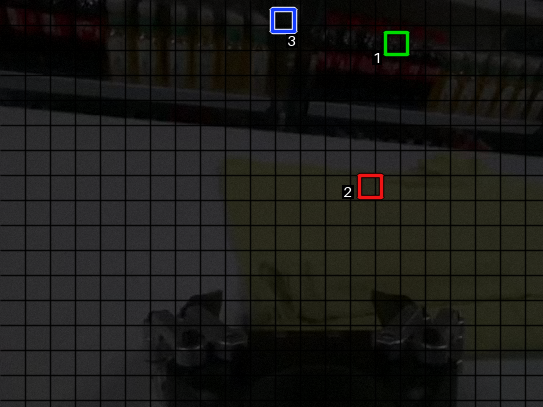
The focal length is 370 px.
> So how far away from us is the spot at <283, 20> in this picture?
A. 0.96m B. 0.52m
A
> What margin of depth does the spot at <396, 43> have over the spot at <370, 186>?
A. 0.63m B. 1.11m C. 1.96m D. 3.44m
A
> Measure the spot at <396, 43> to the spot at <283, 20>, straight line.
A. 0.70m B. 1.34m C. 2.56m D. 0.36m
D
